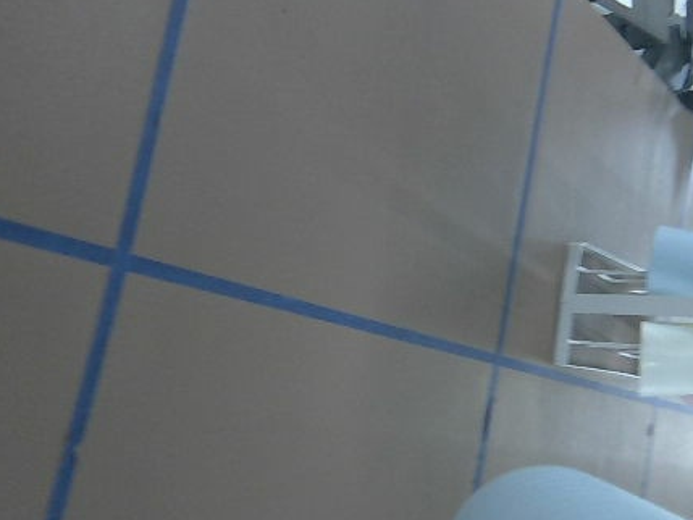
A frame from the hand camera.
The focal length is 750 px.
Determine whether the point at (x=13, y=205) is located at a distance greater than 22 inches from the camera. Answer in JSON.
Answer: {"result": false}
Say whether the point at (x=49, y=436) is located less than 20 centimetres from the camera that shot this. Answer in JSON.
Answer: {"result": false}
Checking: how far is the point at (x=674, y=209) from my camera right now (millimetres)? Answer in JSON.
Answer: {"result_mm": 1000}
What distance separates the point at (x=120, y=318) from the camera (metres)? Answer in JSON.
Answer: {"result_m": 0.424}
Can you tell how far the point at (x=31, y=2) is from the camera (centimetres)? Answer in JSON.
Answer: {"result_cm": 38.9}
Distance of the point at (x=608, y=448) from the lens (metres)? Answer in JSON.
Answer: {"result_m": 0.872}
